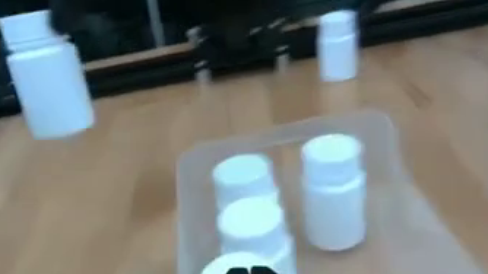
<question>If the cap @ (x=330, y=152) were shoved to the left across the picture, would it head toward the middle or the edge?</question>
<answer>the middle</answer>
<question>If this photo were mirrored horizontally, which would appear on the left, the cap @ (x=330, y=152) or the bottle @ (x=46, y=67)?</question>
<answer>the cap</answer>
